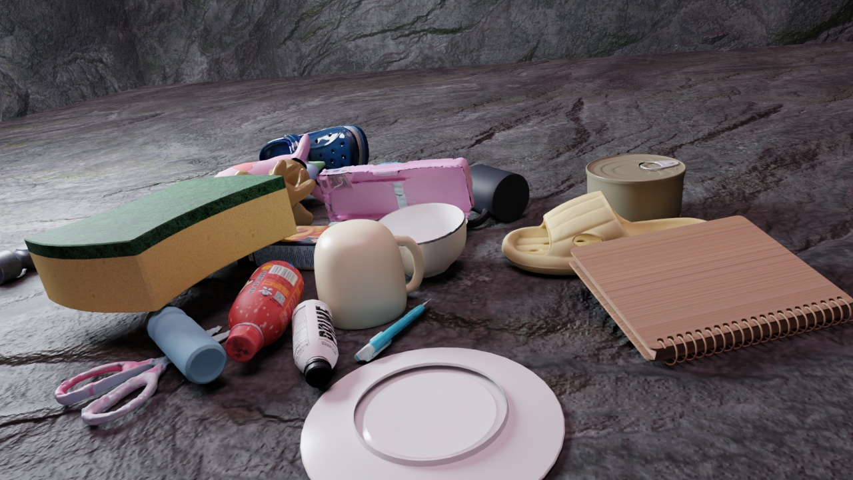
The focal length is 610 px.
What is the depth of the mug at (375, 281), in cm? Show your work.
Endpoints: (313, 270), (424, 270)
Physical span ~ 12.0 cm
Span in the image = 424 - 313 = 111 px
Distance from the camera = focal length * physical span / span in the image = 610 * 12.0 / 111 = 65.9 cm
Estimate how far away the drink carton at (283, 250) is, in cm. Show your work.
Endpoints: (248, 259), (328, 226)
Physical span ~ 11.6 cm
Span in the image = sqrt((328 - 248)**2 + (259 - 226)**2) = 87 px
Distance from the camera = focal length * physical span / span in the image = 610 * 11.6 / 87 = 81.3 cm
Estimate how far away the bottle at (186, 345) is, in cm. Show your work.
Endpoints: (153, 312), (218, 377)
Physical span ~ 8.9 cm
Span in the image = sqrt((218 - 153)**2 + (377 - 312)**2) = 92 px
Distance from the camera = focal length * physical span / span in the image = 610 * 8.9 / 92 = 59.0 cm
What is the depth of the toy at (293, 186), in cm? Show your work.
Endpoints: (280, 160), (312, 223)
Physical span ~ 10.1 cm
Span in the image = sqrt((312 - 280)**2 + (223 - 160)**2) = 71 px
Distance from the camera = focal length * physical span / span in the image = 610 * 10.1 / 71 = 86.8 cm
